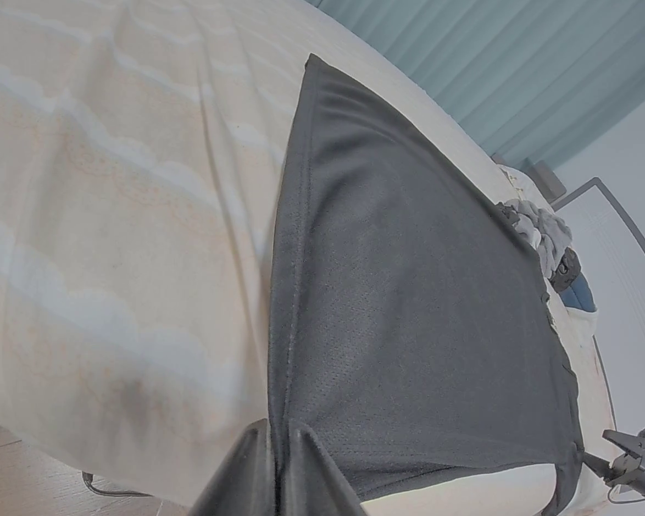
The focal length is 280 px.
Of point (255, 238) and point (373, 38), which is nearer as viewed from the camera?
point (255, 238)

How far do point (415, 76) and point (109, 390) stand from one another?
1.791 meters

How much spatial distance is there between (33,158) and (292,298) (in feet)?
0.421

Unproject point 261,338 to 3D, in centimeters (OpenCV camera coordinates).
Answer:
(-2.5, 3.3, 11.3)

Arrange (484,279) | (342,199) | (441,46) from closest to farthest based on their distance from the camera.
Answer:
(342,199)
(484,279)
(441,46)

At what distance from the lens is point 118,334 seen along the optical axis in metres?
0.078

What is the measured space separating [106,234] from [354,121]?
242 millimetres

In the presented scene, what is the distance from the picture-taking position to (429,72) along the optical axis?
1389 mm

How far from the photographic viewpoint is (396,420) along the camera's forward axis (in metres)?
0.120

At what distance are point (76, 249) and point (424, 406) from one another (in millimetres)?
173

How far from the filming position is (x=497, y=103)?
1.451m

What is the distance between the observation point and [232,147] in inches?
6.34

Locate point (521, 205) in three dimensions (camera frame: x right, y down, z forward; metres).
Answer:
(0.538, -0.145, 0.702)

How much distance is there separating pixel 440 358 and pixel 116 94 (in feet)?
0.809

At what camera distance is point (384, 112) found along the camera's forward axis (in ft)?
1.068

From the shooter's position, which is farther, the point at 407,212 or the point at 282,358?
the point at 407,212

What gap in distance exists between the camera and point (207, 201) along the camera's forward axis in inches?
5.07

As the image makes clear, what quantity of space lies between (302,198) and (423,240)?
0.113 meters

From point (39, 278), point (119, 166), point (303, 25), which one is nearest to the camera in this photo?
point (39, 278)

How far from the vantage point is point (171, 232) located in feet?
0.357

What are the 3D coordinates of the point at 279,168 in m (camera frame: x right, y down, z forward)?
(-0.026, -0.058, 0.179)

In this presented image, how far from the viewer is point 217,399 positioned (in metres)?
0.091

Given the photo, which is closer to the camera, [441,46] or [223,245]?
[223,245]
